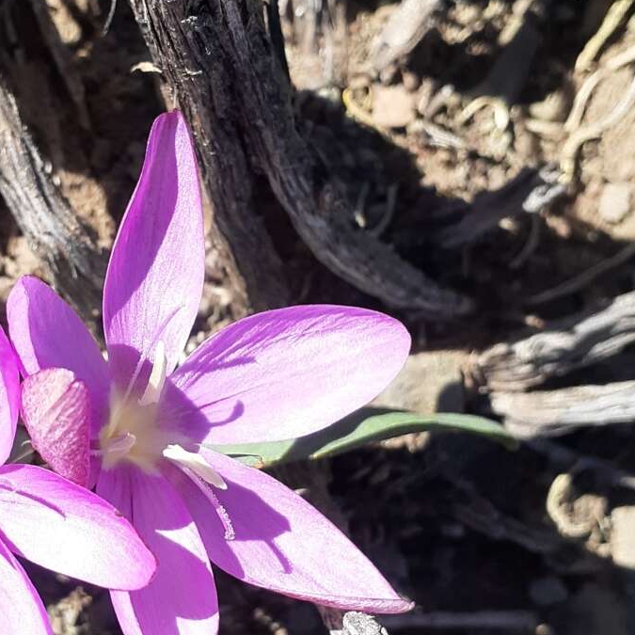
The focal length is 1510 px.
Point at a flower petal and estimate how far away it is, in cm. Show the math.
Position in the image: (158, 253)
Edges: (125, 373), (177, 113)
Size in the image = sqrt((177 - 125)^2 + (373 - 113)^2) = 265 px
Physical size: about 2.2 cm
Depth = focal length * physical size / size in the image = 1510 * 2.2 / 265 = 12.5 cm
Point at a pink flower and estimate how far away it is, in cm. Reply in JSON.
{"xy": [197, 417], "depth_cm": 13.1}
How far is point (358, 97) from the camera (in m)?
0.173
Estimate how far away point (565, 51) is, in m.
0.177
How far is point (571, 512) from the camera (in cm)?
17.8
